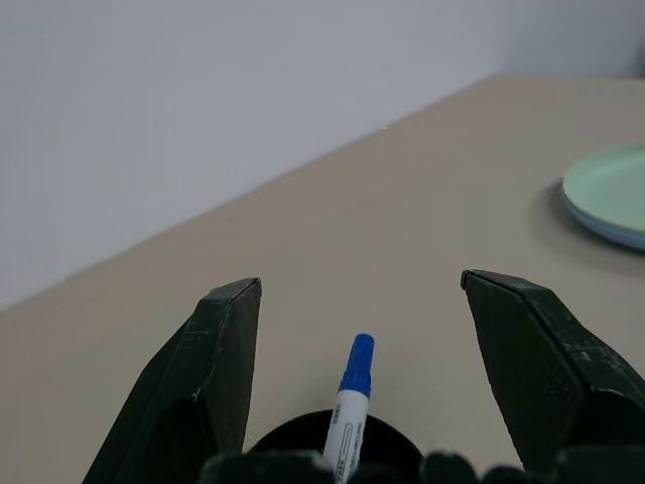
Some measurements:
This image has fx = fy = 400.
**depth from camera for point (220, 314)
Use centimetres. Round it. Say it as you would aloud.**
Seven centimetres

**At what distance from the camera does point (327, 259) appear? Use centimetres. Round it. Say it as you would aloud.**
Forty-three centimetres

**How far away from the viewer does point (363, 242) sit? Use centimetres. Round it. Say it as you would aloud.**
Forty-four centimetres

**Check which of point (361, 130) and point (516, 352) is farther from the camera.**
Point (361, 130)

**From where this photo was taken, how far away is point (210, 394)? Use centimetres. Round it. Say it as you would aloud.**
Six centimetres

